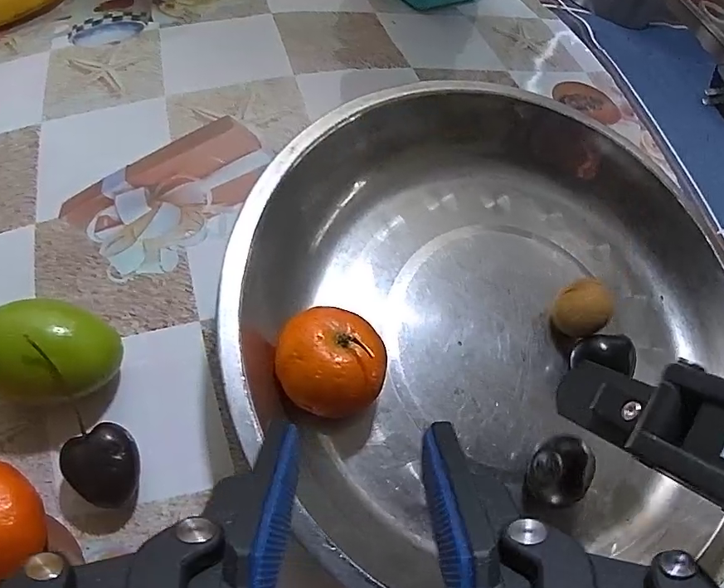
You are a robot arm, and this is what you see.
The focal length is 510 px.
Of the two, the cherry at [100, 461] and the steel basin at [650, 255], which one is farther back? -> The steel basin.
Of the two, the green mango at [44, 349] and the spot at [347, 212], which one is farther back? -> The spot at [347, 212].
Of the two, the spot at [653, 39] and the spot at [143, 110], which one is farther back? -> The spot at [653, 39].
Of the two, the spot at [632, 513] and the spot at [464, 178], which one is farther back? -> The spot at [464, 178].
